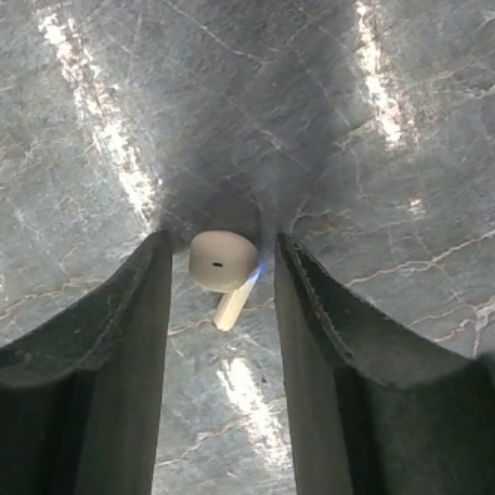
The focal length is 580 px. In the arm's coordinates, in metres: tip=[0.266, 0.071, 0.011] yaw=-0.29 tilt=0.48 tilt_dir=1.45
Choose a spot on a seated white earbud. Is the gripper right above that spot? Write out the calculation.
Seated white earbud: at (225, 257)
Where the gripper would land: (223, 247)
Error right in the picture ~ 0.001 m
Error up in the picture ~ -0.002 m
Picture right, in the arm's axes = (cos(yaw), sin(yaw)) = (cos(-0.29), sin(-0.29)) = (0.958, -0.286)
Picture up, in the arm's axes = (-sin(yaw), cos(yaw)) = (0.286, 0.958)
Move = error right * picture right + error up * picture up = 0.001 * (0.958, -0.286) + (-0.002) * (0.286, 0.958) = (0.000, -0.002) m
Target = tip + move = (0.266, 0.071) + (0.000, -0.002) = (0.266, 0.069) m
Length of the move = sqrt(0.000**2 + (-0.002)**2) = 0.002 m
Lined up (within 0.02 m)? 0.002 < 0.02, so yes
